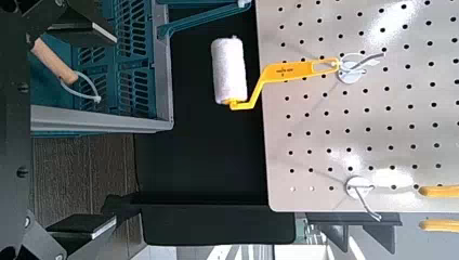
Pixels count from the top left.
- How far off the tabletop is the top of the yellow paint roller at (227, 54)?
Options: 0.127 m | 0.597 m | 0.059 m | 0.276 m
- 0.127 m
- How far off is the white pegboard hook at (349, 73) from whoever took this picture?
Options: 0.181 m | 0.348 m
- 0.348 m
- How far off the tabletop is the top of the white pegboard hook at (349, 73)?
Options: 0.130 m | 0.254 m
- 0.130 m
